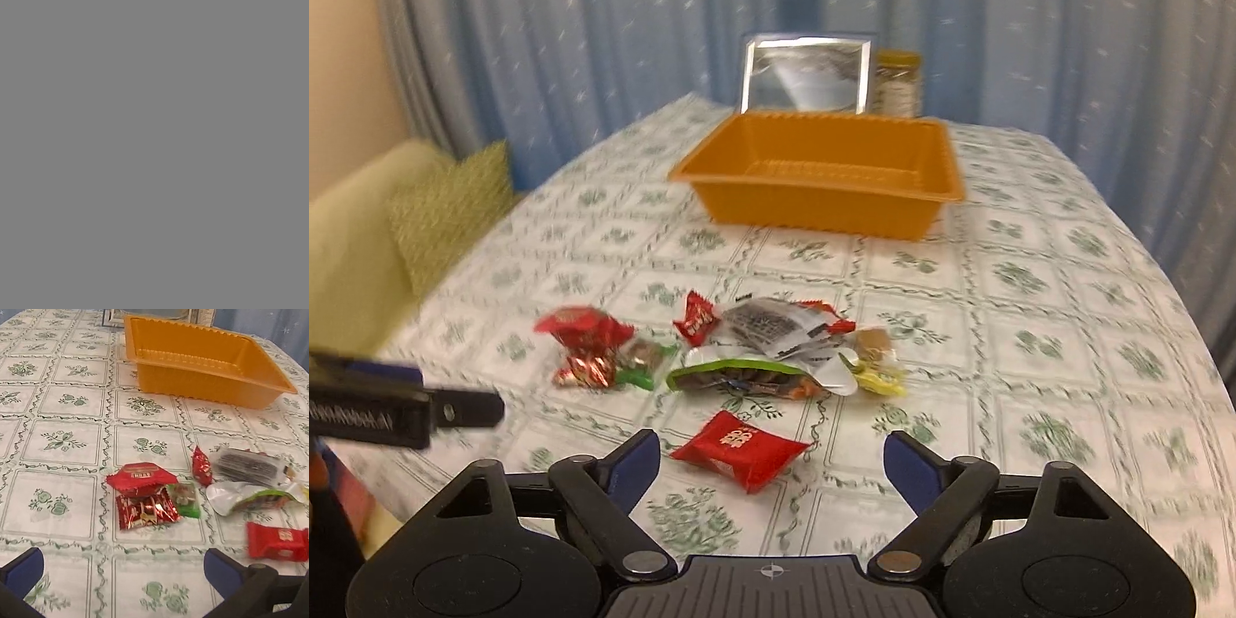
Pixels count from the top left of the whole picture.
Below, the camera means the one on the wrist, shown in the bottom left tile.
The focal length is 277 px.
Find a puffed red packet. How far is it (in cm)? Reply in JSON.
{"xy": [142, 478], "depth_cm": 22.5}
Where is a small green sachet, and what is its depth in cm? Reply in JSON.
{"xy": [185, 499], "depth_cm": 25.4}
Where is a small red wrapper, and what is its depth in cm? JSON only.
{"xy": [201, 469], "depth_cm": 27.7}
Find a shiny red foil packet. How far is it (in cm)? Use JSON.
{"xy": [146, 512], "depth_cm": 24.2}
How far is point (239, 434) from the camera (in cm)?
35.9
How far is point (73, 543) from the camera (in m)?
0.226
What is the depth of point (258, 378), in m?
0.442
